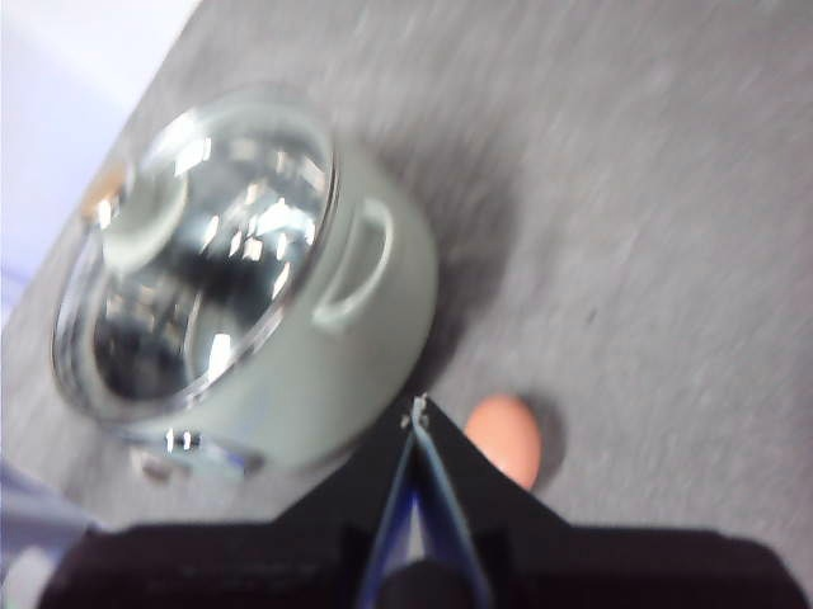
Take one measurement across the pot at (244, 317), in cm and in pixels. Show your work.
Physical size ≈ 21.0 cm
Opposite edges: (97, 187), (385, 404)
Size in pixels = √((385 − 97)² + (404 − 187)²) = 361 px
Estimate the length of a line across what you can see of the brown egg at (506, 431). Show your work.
Physical size ≈ 4.7 cm
Opposite edges: (479, 404), (539, 464)
Size in pixels = √((539 − 479)² + (464 − 404)²) = 85 px
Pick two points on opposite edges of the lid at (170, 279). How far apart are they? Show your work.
Physical size ≈ 23.1 cm
Opposite edges: (95, 417), (274, 93)
Size in pixels = √((274 − 95)² + (417 − 93)²) = 370 px
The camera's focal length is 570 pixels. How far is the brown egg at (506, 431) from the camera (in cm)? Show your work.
Depth = focal length × physical size / size in pixels = 570 × 4.7 / 85 = 31.5 cm
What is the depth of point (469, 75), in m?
0.505
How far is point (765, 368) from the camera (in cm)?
28.9
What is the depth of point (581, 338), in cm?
34.8
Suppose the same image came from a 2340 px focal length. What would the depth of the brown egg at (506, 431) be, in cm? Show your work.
Depth = focal length × physical size / size in pixels = 2340 × 4.7 / 85 = 129.4 cm
